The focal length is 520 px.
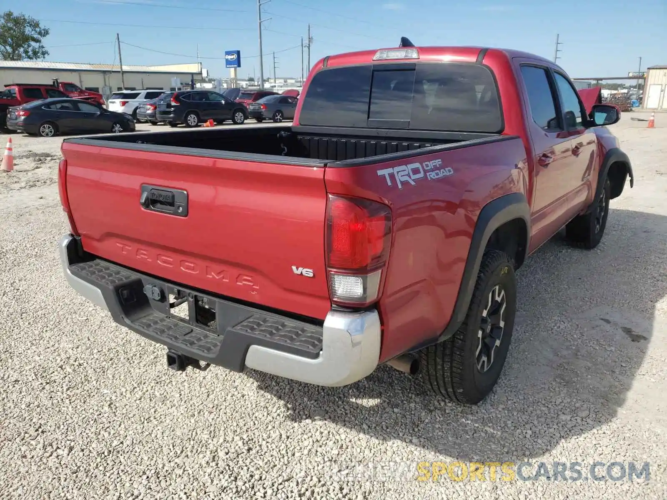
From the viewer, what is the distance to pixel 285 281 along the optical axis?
217 centimetres

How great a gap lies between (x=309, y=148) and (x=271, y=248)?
2397 millimetres

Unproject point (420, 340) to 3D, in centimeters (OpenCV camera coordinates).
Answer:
(40, 41, 235)

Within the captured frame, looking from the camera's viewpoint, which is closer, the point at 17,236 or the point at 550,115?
the point at 550,115

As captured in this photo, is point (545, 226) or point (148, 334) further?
point (545, 226)

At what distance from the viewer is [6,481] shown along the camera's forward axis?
2412 millimetres

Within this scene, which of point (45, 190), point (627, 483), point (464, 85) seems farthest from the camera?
point (45, 190)

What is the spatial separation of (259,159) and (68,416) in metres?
1.91

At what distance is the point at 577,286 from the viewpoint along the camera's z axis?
4742 mm

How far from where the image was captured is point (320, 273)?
205cm

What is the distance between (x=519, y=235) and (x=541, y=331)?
89cm

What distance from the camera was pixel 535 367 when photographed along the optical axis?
3.37m

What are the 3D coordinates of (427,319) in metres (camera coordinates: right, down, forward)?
(0.43, 0.32, 2.35)

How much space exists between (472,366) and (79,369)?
247 cm

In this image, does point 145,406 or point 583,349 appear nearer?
point 145,406

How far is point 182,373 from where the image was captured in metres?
3.31

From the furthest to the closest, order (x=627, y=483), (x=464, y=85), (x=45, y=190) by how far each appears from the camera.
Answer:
(x=45, y=190) > (x=464, y=85) > (x=627, y=483)

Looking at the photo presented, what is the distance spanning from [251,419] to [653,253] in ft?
16.1

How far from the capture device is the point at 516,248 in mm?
3482

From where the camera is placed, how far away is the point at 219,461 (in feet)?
8.33

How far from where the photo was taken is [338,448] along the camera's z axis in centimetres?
263

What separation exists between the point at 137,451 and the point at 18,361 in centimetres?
141

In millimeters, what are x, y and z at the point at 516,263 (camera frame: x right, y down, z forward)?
(1259, 93, 3541)
